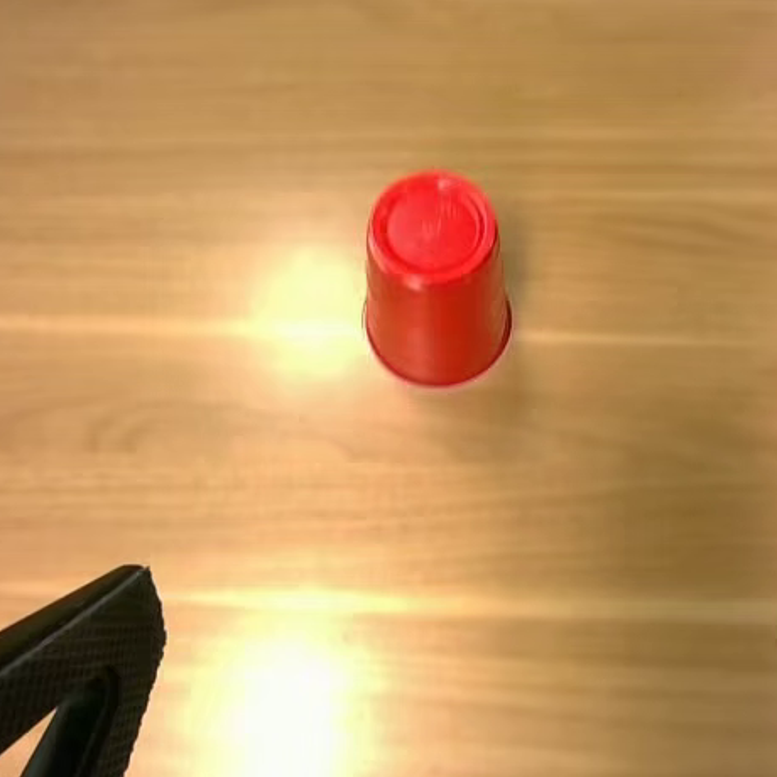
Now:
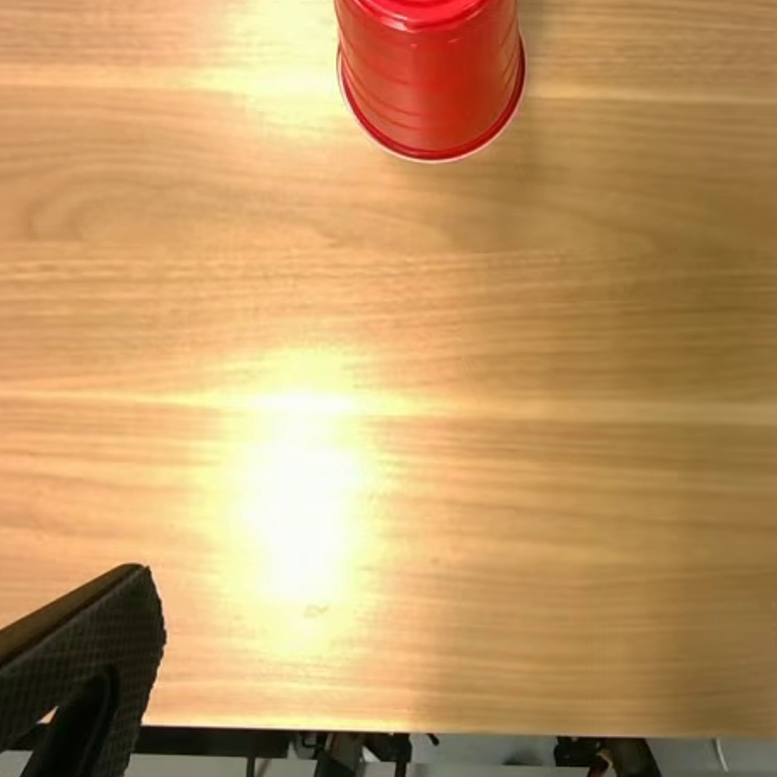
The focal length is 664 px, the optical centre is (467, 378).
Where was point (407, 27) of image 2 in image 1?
[420, 287]
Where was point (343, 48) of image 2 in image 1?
[368, 302]
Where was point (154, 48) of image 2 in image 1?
[218, 305]
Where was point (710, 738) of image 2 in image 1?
out of view
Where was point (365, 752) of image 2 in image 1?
out of view
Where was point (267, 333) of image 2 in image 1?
[287, 536]
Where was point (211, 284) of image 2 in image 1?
[242, 492]
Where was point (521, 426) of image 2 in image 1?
[516, 625]
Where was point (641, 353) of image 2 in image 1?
[623, 554]
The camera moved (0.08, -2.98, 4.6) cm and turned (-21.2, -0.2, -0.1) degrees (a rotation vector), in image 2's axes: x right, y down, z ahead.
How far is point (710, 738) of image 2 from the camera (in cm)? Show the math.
Same point in image 1: out of view, so can't triangulate
Depth by eye ≈ 36.3 cm
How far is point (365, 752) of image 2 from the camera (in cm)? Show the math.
Same point in image 1: out of view, so can't triangulate
Depth by eye ≈ 37.7 cm
